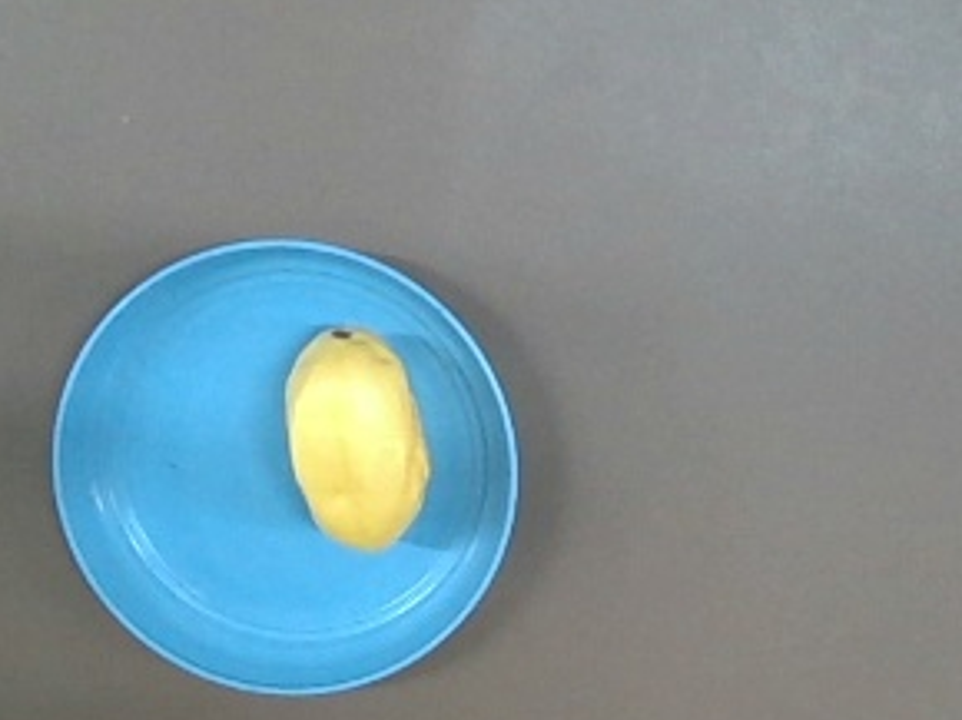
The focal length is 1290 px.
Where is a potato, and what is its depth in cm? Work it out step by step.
Pixel: (356, 439)
Edges: (334, 329), (378, 550)
Span in the image = √((378 - 334)² + (550 - 329)²) = 225 px
Actual span ≈ 9.0 cm
Depth = focal length × actual span / span in the image = 1290 × 9.0 / 225 = 51.6 cm
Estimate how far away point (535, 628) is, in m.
0.577
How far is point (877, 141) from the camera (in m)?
0.544
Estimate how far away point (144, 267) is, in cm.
55.5
